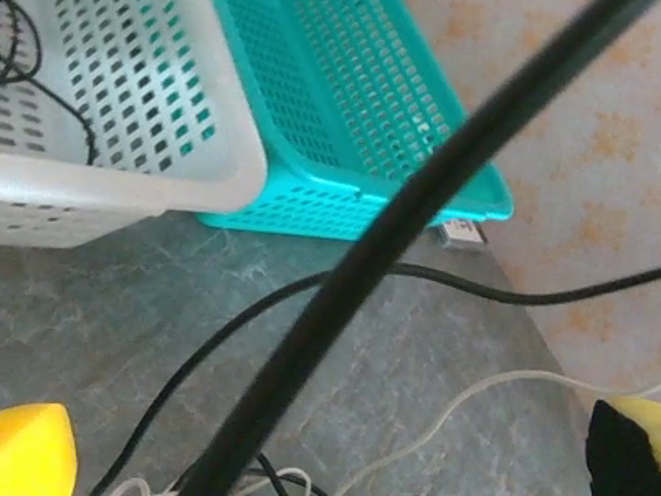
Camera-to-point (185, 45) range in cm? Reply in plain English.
Along the camera's viewing axis, point (185, 45) is 31.8 cm out.
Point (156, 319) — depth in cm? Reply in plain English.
From where the picture was taken, point (156, 319) is about 34.0 cm away.
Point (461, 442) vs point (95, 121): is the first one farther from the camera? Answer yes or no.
Yes
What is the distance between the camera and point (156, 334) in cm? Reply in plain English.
Point (156, 334) appears at a camera distance of 33.5 cm.
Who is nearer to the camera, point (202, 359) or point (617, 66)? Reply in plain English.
Between point (617, 66) and point (202, 359), the nearer to the camera turns out to be point (202, 359).
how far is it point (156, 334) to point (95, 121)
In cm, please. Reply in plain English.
As the crow flies, point (156, 334) to point (95, 121) is 11.7 cm.
